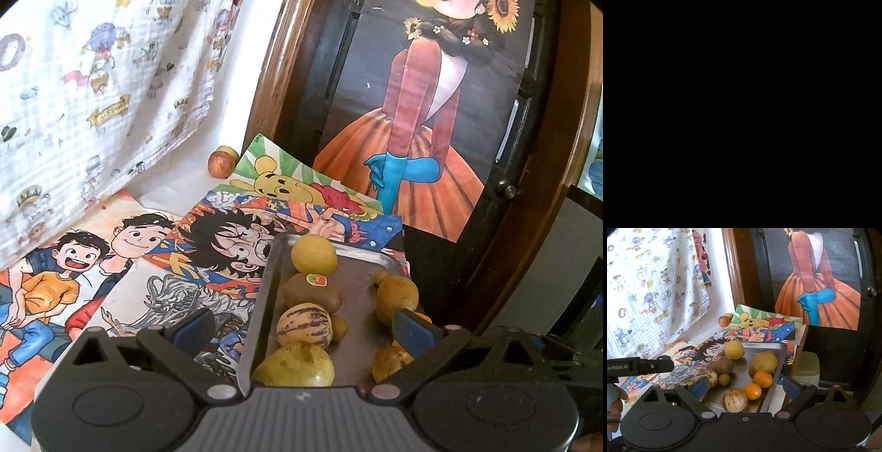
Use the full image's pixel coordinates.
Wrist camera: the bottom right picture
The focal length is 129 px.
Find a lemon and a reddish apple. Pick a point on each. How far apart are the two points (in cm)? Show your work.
Lemon: pixel (734, 350), depth ~ 36.0 cm
Reddish apple: pixel (724, 320), depth ~ 67.6 cm
Offset across the image ~ 16.9 cm
Depth offset = 67.6 - 36.0 = 31.6 cm
Total distance = sqrt(offset across the image**2 + depth offset**2) = sqrt(16.9**2 + 31.6**2) = 35.8 cm
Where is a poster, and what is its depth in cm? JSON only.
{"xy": [822, 288], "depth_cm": 62.3}
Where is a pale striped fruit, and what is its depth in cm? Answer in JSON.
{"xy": [733, 399], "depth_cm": 19.4}
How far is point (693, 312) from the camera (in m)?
0.551
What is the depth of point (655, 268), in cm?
34.2
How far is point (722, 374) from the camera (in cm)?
28.9
